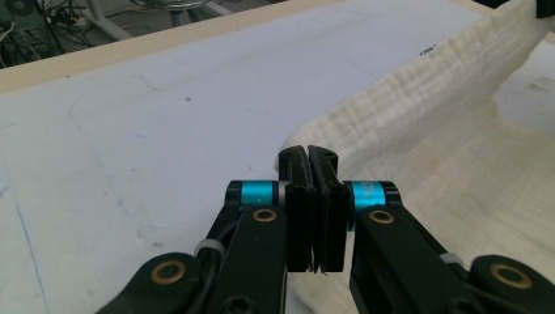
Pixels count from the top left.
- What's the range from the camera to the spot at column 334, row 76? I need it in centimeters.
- 32.3 cm
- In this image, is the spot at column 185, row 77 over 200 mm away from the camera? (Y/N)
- Y
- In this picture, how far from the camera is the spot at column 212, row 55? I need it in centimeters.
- 32.9 cm
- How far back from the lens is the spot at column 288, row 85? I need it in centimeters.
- 30.4 cm
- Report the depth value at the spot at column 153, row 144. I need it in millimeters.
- 232 mm
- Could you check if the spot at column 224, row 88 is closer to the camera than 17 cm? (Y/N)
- N
